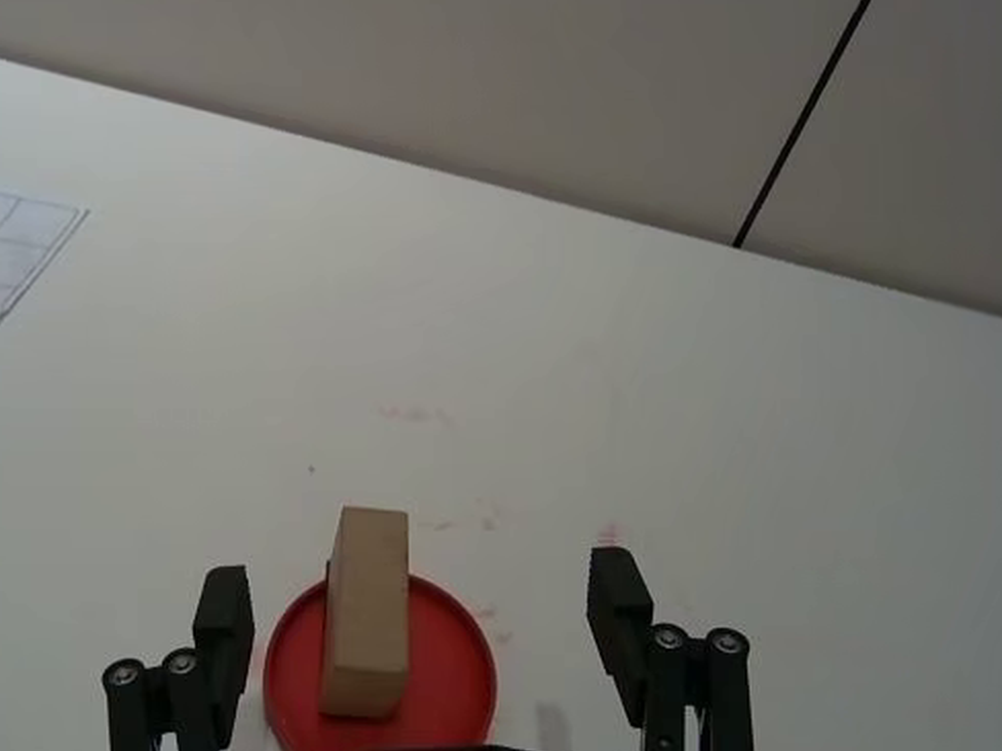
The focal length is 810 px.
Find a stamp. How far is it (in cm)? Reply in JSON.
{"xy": [364, 608], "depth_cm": 21.1}
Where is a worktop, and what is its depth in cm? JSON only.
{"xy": [157, 312], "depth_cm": 31.8}
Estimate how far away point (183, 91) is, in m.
0.455
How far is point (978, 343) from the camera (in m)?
0.394
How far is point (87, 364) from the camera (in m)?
0.294
